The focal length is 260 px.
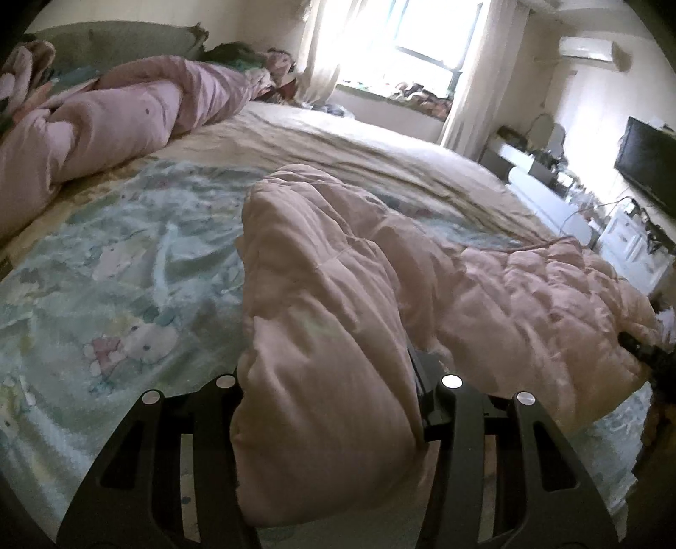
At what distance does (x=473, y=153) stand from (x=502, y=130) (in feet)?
1.615

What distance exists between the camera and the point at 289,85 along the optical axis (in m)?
1.785

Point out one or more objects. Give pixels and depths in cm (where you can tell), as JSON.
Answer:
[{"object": "pink duvet", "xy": [126, 113]}, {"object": "coat", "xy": [321, 338], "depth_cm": 8.2}, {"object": "beige blanket", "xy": [337, 143], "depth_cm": 84.5}, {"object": "headboard", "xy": [117, 42]}, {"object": "TV", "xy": [647, 164]}]

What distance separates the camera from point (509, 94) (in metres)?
1.893

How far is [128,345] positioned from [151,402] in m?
0.188

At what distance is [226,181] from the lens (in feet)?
1.533

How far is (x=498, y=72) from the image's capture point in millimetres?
1706

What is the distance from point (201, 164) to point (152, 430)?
23.50 inches

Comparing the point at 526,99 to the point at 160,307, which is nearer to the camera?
the point at 160,307

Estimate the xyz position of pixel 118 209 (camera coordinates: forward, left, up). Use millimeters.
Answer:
(321, 378, 109)

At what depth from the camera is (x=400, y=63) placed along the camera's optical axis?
2.335 meters

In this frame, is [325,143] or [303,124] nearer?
[325,143]

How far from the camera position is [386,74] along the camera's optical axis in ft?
7.965

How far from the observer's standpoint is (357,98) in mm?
2234

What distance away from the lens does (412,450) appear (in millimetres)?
70

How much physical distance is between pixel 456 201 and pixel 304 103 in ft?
6.446

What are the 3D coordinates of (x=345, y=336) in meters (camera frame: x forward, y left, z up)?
(0.086, -0.003, -0.021)

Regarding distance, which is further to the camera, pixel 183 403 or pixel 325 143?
pixel 325 143
